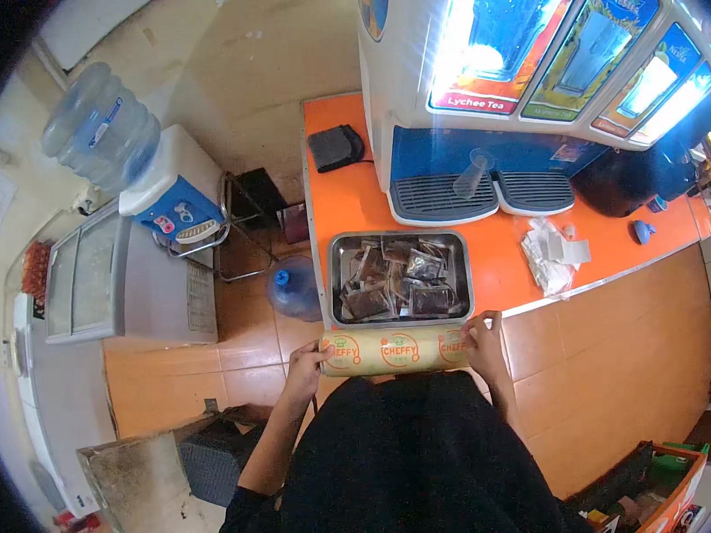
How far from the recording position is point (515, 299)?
566 mm

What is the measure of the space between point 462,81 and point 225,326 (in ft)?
5.035

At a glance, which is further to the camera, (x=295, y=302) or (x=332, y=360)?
(x=295, y=302)

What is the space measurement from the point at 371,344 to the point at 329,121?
25.45 inches

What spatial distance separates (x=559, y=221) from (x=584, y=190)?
0.142m

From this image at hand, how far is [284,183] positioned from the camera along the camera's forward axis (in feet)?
4.057

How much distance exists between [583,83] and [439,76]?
19.8cm

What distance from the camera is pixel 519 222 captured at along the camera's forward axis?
624 millimetres

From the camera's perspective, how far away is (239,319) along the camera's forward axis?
141.3cm

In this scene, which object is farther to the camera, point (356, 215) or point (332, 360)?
point (356, 215)

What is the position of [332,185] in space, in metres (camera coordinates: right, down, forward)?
(-0.061, -0.209, 0.685)

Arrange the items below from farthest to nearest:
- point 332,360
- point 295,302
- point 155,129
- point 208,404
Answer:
1. point 208,404
2. point 295,302
3. point 155,129
4. point 332,360

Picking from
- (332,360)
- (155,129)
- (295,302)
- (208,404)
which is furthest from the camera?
(208,404)

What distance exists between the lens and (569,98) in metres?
0.220

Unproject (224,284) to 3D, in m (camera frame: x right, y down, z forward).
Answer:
(-0.729, 0.094, 1.393)

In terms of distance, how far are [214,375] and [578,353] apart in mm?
2186

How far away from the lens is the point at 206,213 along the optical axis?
87.5 cm

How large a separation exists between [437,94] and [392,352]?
0.422 meters

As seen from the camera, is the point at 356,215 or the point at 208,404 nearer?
the point at 356,215

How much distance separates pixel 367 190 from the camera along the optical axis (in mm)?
676

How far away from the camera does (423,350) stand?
0.483m

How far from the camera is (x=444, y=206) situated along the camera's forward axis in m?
0.577

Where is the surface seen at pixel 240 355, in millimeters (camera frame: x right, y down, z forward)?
(-656, 490, 1389)
